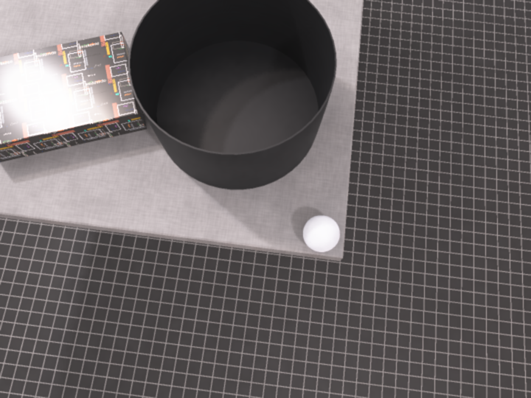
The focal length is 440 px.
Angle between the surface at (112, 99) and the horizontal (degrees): 0
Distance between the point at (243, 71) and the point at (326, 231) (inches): 9.8
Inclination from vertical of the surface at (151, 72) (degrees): 1
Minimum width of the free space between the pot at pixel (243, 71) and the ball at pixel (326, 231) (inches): 2.6
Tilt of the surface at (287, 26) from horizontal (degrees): 89
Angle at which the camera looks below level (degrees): 74
